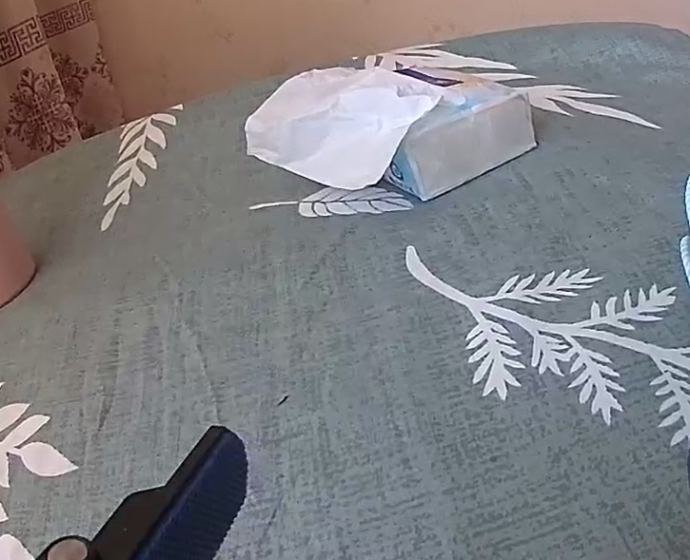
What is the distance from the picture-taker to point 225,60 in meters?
1.167

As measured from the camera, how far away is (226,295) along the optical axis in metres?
0.311

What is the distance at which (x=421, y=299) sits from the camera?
0.269m

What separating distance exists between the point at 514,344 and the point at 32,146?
85.4 cm

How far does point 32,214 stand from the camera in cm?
48.7

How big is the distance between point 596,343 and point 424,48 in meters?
0.375

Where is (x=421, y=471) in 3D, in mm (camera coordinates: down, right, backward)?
(66, 25, -195)

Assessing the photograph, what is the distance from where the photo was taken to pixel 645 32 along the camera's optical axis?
1.503ft

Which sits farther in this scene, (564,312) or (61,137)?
(61,137)

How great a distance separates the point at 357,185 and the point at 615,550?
0.224 m

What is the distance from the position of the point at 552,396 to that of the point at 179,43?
1.163m

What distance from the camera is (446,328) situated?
0.249 meters

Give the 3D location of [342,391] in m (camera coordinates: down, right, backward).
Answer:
(0.045, -0.002, -0.237)

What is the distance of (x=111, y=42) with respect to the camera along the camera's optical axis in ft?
3.666

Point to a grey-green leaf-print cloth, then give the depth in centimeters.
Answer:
[379,400], 22.8 centimeters

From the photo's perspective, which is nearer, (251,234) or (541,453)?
(541,453)

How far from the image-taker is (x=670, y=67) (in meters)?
0.411

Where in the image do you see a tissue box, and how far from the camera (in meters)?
(464,133), 0.327 meters

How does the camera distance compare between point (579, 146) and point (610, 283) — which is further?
point (579, 146)
